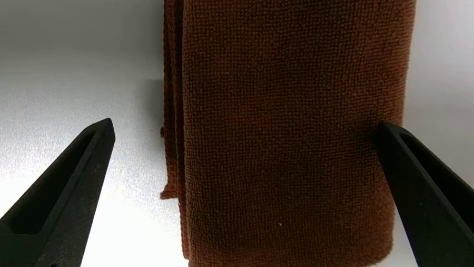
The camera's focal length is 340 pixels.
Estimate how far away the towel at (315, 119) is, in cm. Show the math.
True size: about 9.9 cm
Edge pixels: (164, 118), (401, 121)
Size in the image = sqrt((401 - 164)^2 + (121 - 118)^2) = 237 px
Distance from the camera = focal length * true size / size in the image = 340 * 9.9 / 237 = 14.2 cm
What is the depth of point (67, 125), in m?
0.16
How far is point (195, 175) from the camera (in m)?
0.14
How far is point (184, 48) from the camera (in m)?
0.13
